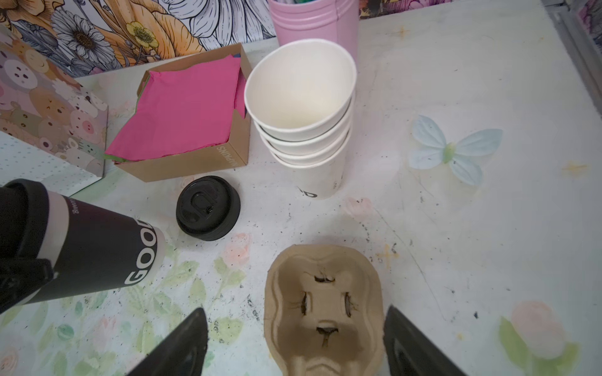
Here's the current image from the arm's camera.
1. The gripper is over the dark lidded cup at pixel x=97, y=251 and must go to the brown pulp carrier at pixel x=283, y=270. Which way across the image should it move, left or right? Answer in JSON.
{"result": "right"}
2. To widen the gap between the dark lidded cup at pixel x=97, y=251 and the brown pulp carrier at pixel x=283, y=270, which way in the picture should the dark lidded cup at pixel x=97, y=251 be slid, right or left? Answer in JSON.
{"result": "left"}
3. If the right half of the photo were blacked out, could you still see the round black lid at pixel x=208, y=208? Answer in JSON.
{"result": "yes"}
